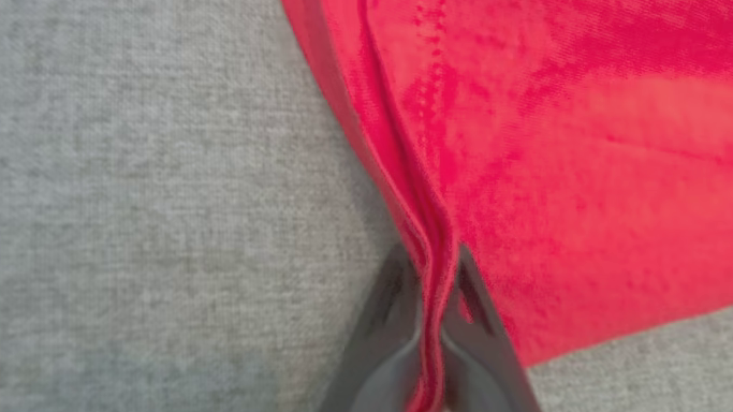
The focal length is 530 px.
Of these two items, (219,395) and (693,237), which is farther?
(693,237)

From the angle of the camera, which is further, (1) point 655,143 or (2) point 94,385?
(1) point 655,143

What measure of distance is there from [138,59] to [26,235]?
0.034 meters

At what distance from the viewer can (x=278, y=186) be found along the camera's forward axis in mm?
91

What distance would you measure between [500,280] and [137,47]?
75mm

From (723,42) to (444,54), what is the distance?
0.225ft

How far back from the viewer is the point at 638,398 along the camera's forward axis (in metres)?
0.094

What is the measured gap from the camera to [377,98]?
99mm

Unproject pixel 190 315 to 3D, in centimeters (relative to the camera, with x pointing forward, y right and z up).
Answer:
(8.3, -2.7, -1.7)

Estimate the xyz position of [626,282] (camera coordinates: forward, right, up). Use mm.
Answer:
(99, 52, -15)

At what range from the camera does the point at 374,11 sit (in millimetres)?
105

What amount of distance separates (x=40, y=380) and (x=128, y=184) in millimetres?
31

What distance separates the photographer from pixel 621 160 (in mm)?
107

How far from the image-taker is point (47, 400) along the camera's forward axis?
0.077 m

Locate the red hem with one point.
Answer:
[429,332]

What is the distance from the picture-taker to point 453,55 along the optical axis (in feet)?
0.346

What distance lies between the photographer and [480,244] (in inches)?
3.79
